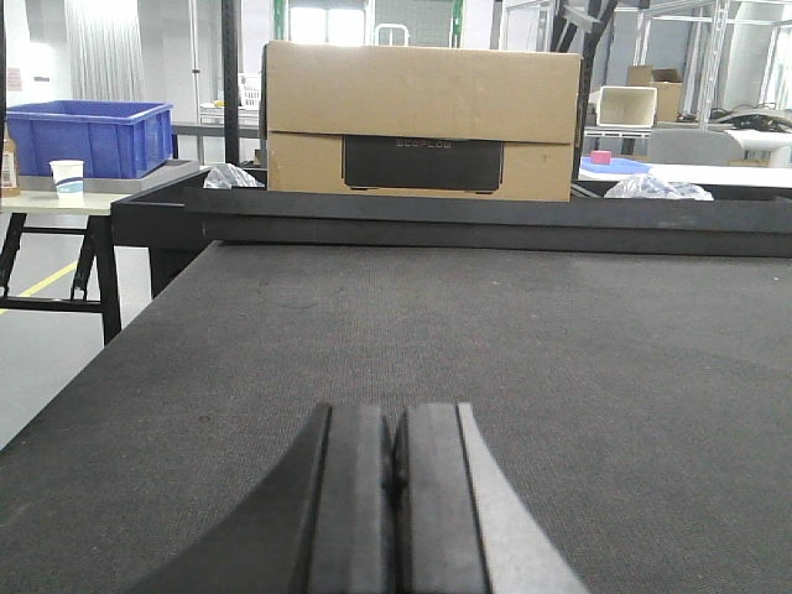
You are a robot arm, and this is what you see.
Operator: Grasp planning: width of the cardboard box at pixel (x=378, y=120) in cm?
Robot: about 21.3 centimeters
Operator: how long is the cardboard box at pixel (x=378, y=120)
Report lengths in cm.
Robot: about 43.8 centimeters
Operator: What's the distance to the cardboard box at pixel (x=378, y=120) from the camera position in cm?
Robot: about 86.3 centimeters
